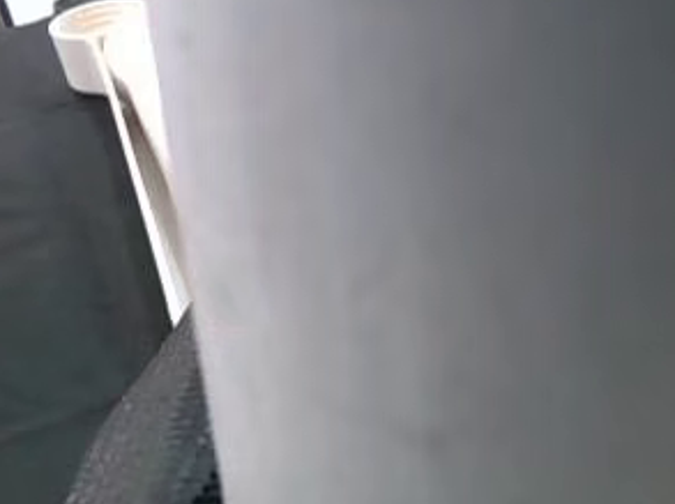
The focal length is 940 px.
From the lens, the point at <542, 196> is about 47 mm away.
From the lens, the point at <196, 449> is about 70 mm away.
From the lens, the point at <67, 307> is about 429 mm away.
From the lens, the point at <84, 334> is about 409 mm away.
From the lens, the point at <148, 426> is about 71 mm away.
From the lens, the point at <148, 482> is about 68 mm away.
